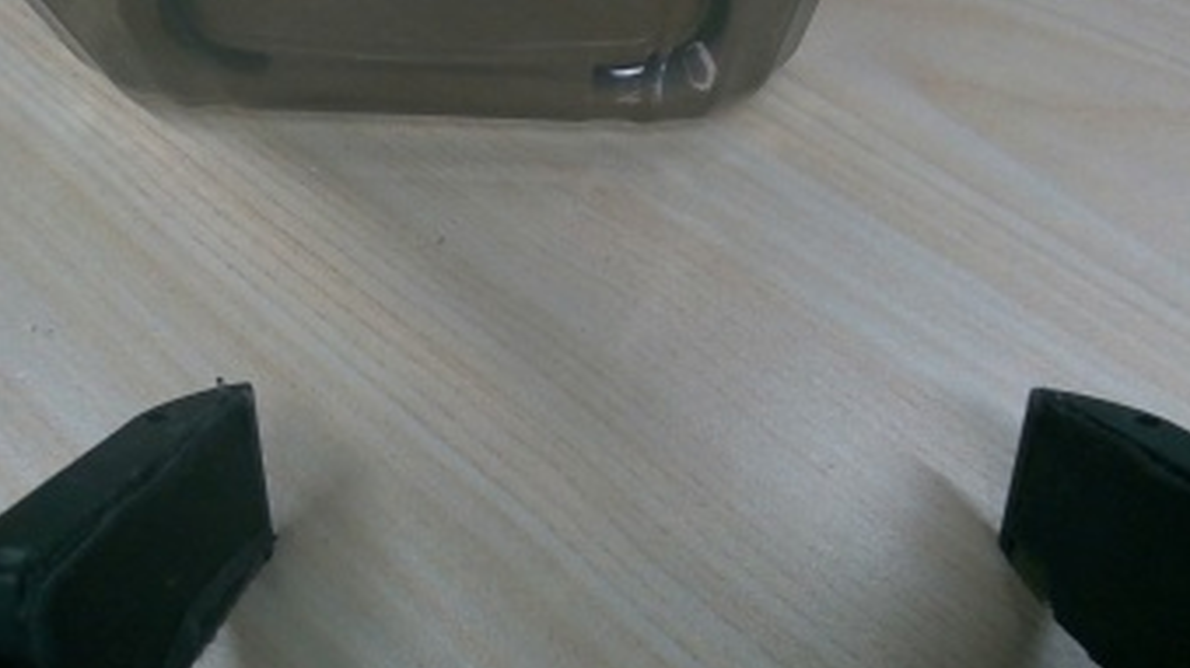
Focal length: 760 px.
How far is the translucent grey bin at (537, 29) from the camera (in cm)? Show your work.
True size ≈ 13.7 cm
Edges: (61, 29), (803, 29)
Size in pixels = 803 - 61 = 742 px
Depth = focal length × true size / size in pixels = 760 × 13.7 / 742 = 14.0 cm
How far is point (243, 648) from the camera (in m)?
0.093
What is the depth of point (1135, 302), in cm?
11.4
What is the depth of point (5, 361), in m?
0.110
